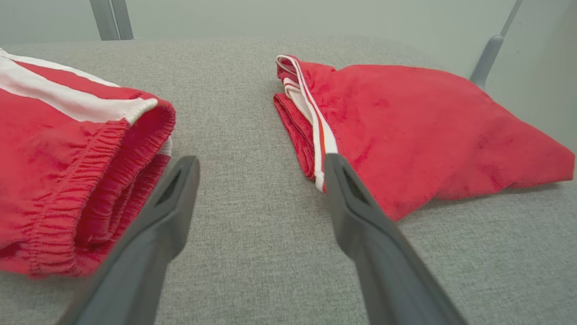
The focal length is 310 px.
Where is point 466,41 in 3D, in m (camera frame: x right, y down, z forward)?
(0.469, -0.321, 0.867)

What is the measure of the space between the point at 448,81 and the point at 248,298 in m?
0.275

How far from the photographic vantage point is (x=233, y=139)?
0.810ft

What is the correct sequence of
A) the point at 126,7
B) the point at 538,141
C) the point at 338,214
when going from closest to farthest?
the point at 338,214, the point at 538,141, the point at 126,7

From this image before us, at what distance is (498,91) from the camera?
1.397 metres

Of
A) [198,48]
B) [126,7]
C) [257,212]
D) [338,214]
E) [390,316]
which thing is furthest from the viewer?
[126,7]

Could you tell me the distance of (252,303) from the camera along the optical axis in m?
0.168

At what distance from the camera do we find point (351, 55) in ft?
1.313

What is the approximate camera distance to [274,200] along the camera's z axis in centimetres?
21.1

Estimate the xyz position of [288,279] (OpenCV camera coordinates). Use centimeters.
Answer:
(-0.1, 6.4, 17.9)

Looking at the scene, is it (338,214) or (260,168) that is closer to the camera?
(338,214)

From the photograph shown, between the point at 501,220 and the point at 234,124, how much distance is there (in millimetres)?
201

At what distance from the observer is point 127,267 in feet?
0.214

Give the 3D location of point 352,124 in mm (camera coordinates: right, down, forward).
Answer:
(49, -30, 253)

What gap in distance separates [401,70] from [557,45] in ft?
7.302

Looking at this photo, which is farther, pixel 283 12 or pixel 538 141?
pixel 283 12

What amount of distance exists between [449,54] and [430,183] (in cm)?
81.4

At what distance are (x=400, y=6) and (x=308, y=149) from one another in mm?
687

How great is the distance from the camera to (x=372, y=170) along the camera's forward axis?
21.6 cm

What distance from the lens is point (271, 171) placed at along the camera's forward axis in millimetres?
229

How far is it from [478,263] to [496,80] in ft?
5.209

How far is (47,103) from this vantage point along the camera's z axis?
217mm
